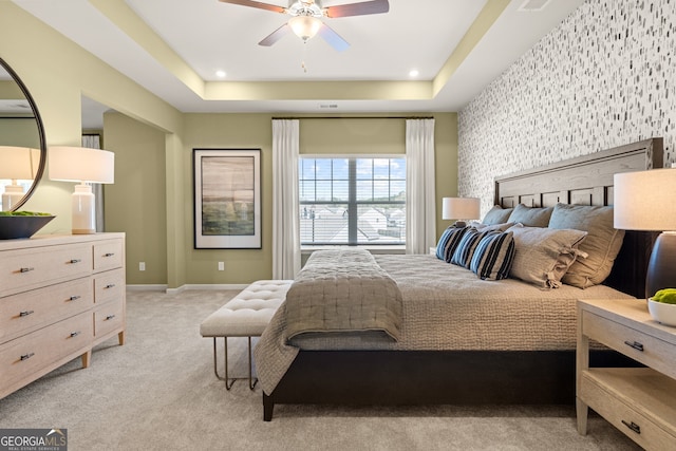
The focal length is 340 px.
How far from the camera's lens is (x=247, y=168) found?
4879 millimetres

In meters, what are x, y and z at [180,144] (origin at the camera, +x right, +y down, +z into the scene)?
(-2.21, -1.14, 4.78)

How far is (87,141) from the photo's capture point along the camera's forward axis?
5391 millimetres

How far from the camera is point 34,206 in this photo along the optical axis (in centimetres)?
248

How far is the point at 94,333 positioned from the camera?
98.6 inches

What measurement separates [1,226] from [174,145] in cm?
292

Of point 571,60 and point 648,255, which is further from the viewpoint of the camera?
point 571,60

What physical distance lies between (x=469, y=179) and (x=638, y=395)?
11.4 ft

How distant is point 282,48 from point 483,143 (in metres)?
2.52

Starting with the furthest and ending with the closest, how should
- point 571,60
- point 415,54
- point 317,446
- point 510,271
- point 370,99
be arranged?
point 370,99
point 415,54
point 571,60
point 510,271
point 317,446

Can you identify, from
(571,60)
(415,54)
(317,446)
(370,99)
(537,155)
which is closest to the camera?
(317,446)

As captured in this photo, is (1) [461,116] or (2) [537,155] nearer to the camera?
(2) [537,155]

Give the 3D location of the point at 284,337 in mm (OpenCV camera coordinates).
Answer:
(-272, 571, 1741)

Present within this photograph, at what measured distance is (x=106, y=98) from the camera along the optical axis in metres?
3.24

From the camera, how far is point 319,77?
4191 mm

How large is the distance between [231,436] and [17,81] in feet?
8.85

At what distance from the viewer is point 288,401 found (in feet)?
5.86

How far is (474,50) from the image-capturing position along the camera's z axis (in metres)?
3.02

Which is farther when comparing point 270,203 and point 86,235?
point 270,203

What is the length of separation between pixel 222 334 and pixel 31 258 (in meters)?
1.18

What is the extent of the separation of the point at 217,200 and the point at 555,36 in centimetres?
424

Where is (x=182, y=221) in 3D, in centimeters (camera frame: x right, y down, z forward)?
(-220, -6, 483)

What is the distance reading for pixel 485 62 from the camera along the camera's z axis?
329 centimetres
